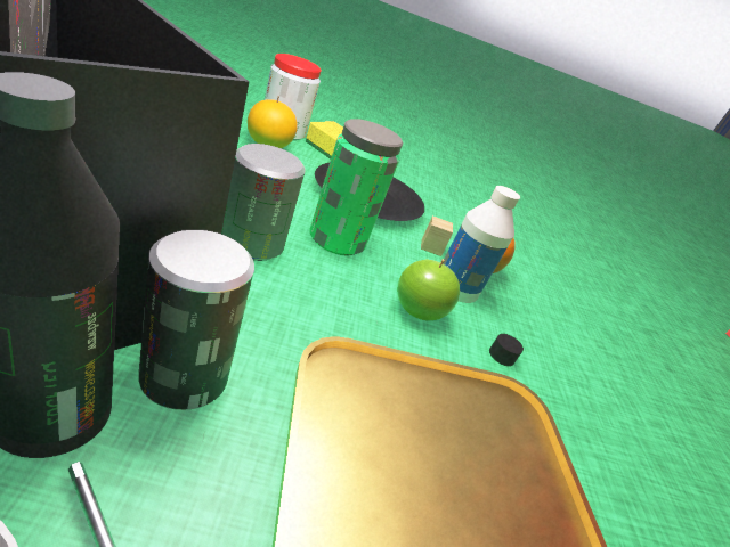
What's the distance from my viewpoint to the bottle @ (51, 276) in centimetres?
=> 22.3 centimetres
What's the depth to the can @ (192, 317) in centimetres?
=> 29.7 centimetres
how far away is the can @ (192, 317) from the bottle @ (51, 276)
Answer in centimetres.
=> 8.8 centimetres
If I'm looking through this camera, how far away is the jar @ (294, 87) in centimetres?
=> 79.3 centimetres
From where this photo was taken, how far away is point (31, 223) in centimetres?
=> 21.1 centimetres
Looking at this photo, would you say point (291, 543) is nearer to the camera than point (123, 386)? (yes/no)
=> yes
